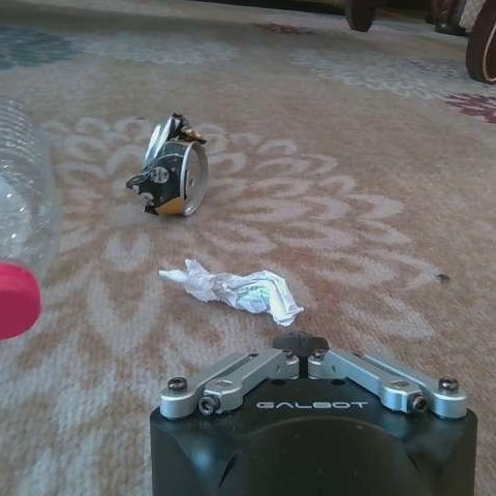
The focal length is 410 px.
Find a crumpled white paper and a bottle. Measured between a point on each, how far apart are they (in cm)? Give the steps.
Crumpled white paper: pixel (234, 290), depth ≈ 23.2 cm
Bottle: pixel (0, 207), depth ≈ 20.0 cm
Gap in the image plane ≈ 12.2 cm
Depth gap = 23.2 - 20.0 = 3.2 cm
Total distance = √(gap in the image plane² + depth gap²) = √(12.2² + 3.2²) = 12.6 cm
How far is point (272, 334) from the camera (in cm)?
21.9
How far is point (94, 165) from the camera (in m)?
0.36
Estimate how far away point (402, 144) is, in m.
0.49
